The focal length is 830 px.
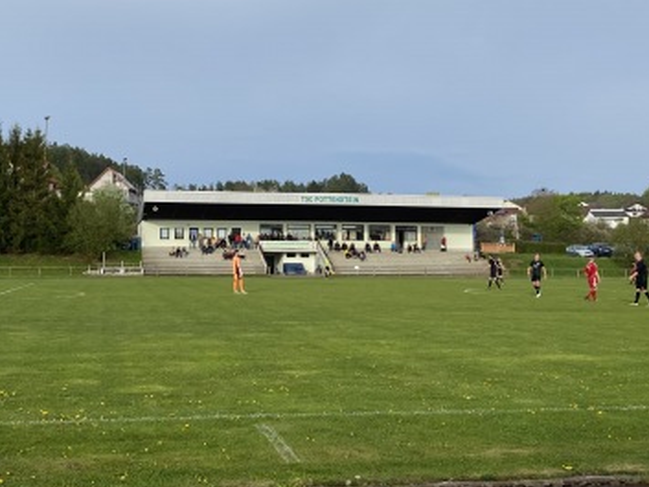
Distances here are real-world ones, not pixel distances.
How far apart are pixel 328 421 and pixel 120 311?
722 inches

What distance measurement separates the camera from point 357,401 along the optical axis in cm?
1093

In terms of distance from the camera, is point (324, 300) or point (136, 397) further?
point (324, 300)

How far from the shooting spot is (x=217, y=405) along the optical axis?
10.6 m

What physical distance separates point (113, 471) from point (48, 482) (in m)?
0.59

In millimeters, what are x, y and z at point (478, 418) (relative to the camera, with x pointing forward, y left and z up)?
(9992, -1808, -2040)

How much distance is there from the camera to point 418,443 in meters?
8.76

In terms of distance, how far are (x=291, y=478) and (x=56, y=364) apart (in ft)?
26.4

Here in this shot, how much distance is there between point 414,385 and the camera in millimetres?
12330

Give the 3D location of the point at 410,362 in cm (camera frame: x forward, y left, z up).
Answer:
(1471, -150, -207)

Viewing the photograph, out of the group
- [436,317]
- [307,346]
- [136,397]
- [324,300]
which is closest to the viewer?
[136,397]

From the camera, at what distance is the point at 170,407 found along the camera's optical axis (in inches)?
413

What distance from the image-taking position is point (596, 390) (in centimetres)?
1198

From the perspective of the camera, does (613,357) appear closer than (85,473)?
No

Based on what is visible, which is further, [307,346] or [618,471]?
[307,346]

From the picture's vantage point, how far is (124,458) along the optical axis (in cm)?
805

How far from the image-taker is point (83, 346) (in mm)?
16913

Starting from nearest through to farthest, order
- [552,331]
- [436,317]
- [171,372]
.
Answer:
[171,372], [552,331], [436,317]

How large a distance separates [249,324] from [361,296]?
15.9 m

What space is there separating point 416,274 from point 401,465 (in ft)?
224

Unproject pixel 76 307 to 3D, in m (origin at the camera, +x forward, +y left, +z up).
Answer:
(28.54, 8.55, -2.21)

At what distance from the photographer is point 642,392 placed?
38.8 feet

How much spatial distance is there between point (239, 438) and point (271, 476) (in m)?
1.46
